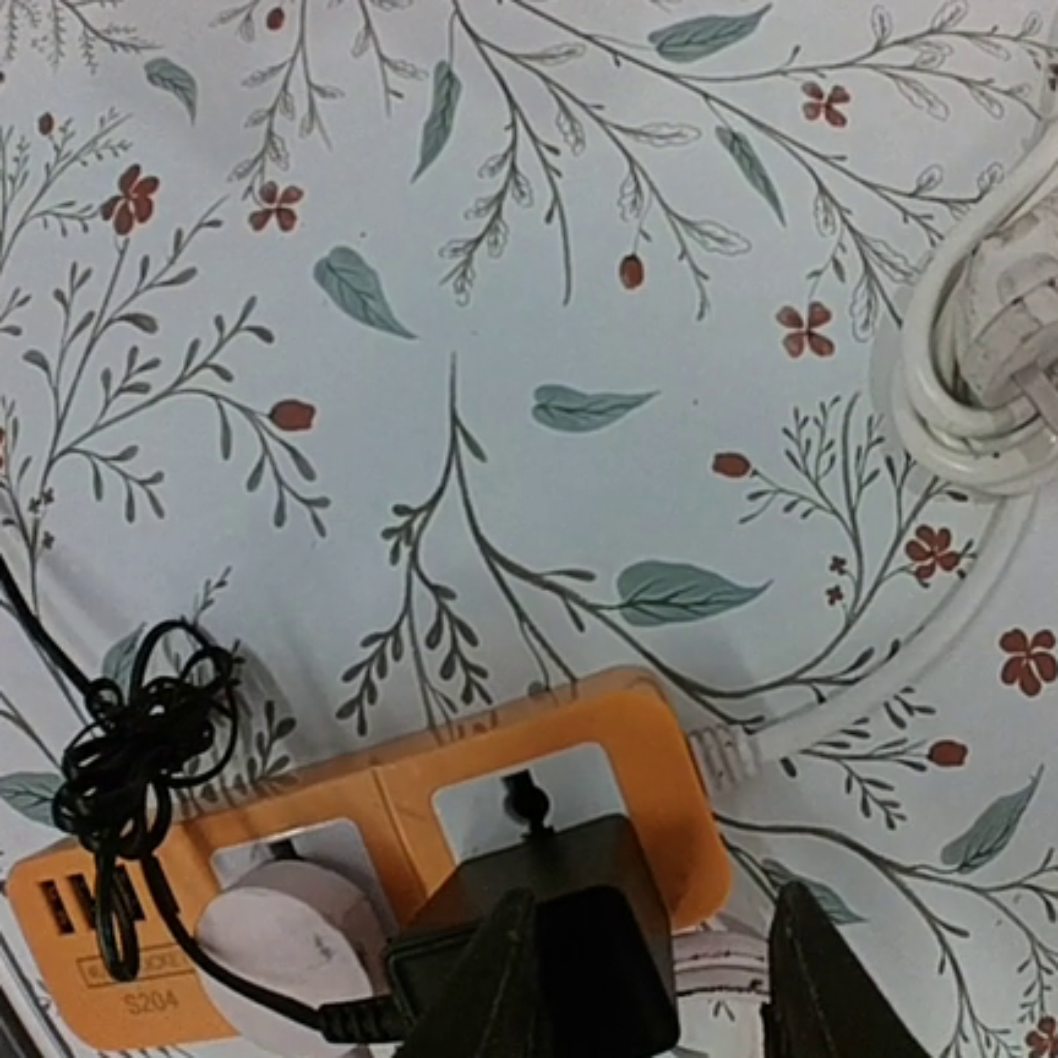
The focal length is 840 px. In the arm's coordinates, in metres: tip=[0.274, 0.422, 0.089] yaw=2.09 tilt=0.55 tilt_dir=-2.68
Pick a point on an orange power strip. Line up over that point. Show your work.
Orange power strip: at (380, 789)
Where the gripper would land: (650, 897)
Error right in the picture ~ -0.047 m
Error up in the picture ~ 0.005 m
Picture right, in the arm's axes = (cos(yaw), sin(yaw)) = (cos(2.09), sin(2.09)) = (-0.496, 0.868)
Picture up, in the arm's axes = (-sin(yaw), cos(yaw)) = (-0.868, -0.496)
Move = error right * picture right + error up * picture up = -0.047 * (-0.496, 0.868) + 0.005 * (-0.868, -0.496) = (0.019, -0.043) m
Target = tip + move = (0.274, 0.422) + (0.019, -0.043) = (0.293, 0.379) m
Length of the move = sqrt(0.019**2 + (-0.043)**2) = 0.047 m
Lined up to begin with (within 0.02 m)? 0.047 >= 0.02, so no
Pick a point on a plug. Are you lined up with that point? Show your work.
Plug: at (1027, 309)
Where the gripper would land: (650, 897)
Error right in the picture ~ 0.073 m
Error up in the picture ~ 0.090 m
Picture right, in the arm's axes = (cos(yaw), sin(yaw)) = (cos(2.09), sin(2.09)) = (-0.496, 0.868)
Picture up, in the arm's axes = (-sin(yaw), cos(yaw)) = (-0.868, -0.496)
Move = error right * picture right + error up * picture up = 0.073 * (-0.496, 0.868) + 0.090 * (-0.868, -0.496) = (-0.114, 0.019) m
Target = tip + move = (0.274, 0.422) + (-0.114, 0.019) = (0.160, 0.441) m
Length of the move = sqrt((-0.114)**2 + 0.019**2) = 0.116 m
Lined up (within 0.02 m)? 0.116 >= 0.02, so no
